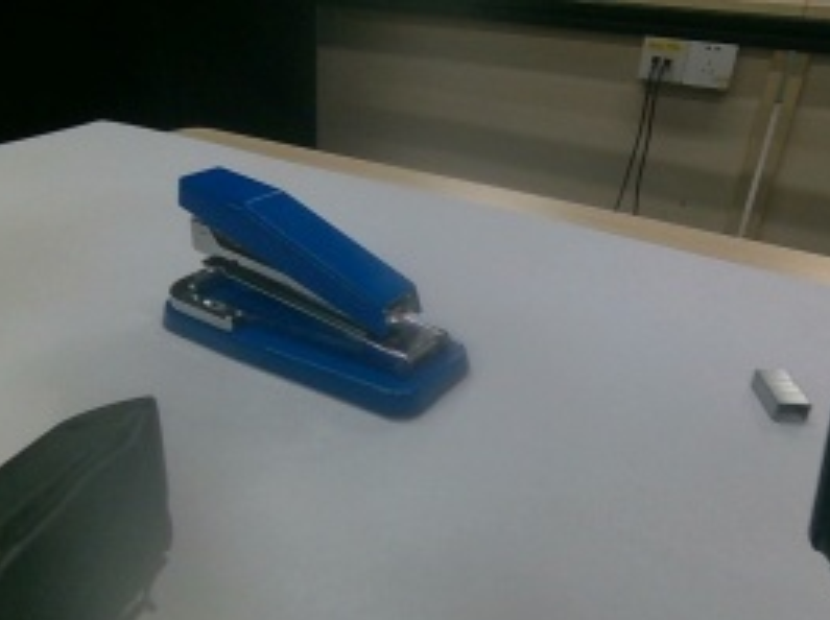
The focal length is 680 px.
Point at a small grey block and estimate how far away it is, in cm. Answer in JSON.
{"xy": [781, 399], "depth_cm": 25.0}
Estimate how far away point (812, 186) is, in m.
1.305
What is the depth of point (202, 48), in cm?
105.4
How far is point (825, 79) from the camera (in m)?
1.219
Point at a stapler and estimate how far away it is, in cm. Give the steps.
Location: (299, 305)
Edge pixels: (284, 374), (341, 231)
Apparent size = sqrt((341 - 284)**2 + (374 - 231)**2) = 154 px
True size ~ 5.9 cm
Distance = focal length * true size / apparent size = 680 * 5.9 / 154 = 26.1 cm
